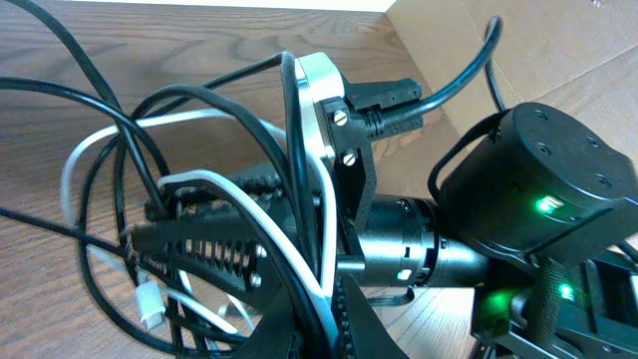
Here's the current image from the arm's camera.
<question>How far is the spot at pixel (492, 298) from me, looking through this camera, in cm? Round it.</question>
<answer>I'd estimate 18 cm.</answer>
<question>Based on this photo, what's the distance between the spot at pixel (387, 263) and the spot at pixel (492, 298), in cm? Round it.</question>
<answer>Best guess: 6 cm.</answer>
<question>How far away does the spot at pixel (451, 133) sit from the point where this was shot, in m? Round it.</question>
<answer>The camera is 0.85 m from the spot at pixel (451, 133).</answer>
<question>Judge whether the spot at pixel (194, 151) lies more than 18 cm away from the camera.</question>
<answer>Yes.</answer>
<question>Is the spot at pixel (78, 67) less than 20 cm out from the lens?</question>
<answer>No.</answer>
